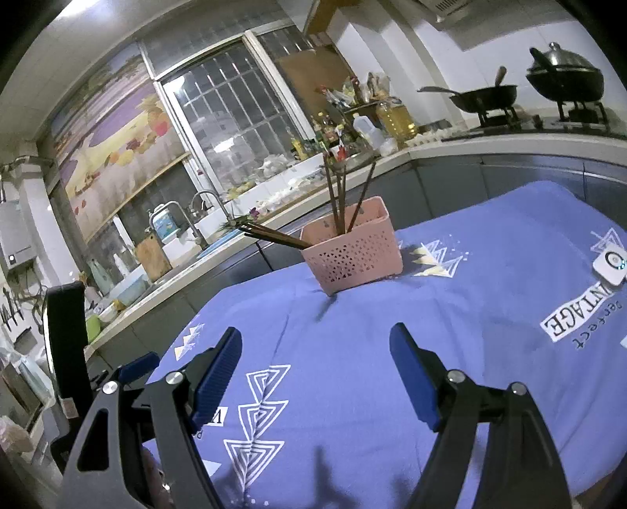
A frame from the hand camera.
- How far back from the lens is the spot at pixel (397, 458)?
- Around 6.5 inches.
- Depth of the spot at pixel (305, 211) from the viewer?
- Around 35.5 inches.
- Compare the spot at pixel (499, 162) with the spot at pixel (295, 195): which one is closer to the camera?
- The spot at pixel (499, 162).
- how about the spot at pixel (336, 145), is it farther than 33 inches from the camera
- Yes.
- I want to know how far the spot at pixel (317, 295) is from the spot at pixel (295, 195).
- Around 24.8 inches.
